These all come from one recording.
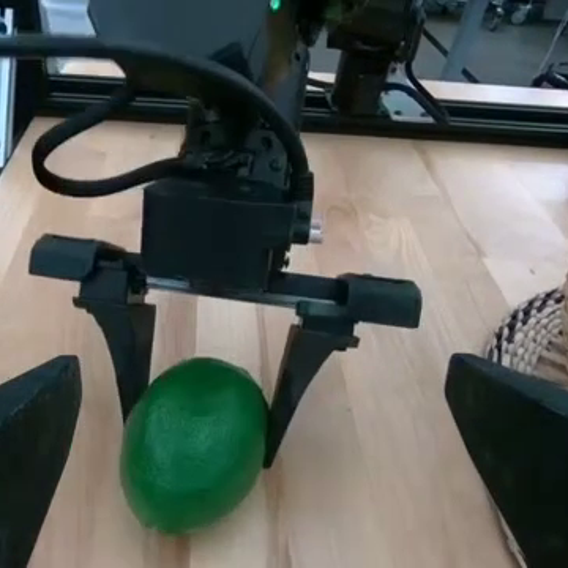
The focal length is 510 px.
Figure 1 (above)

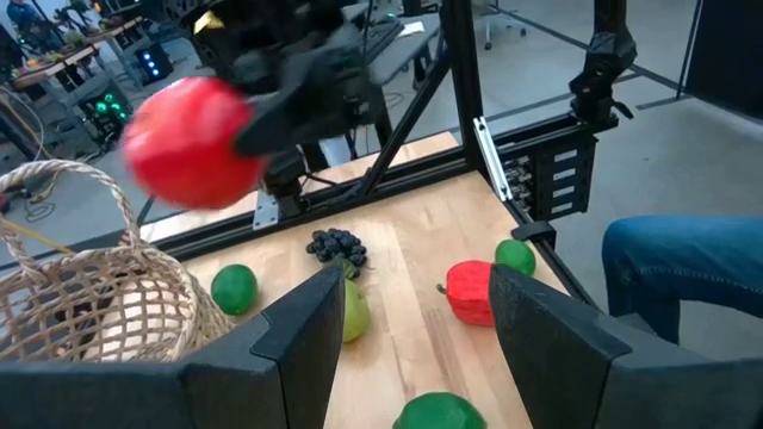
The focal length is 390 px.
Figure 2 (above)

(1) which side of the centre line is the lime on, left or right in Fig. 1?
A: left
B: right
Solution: A
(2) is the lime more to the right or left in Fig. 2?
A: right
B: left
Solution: B
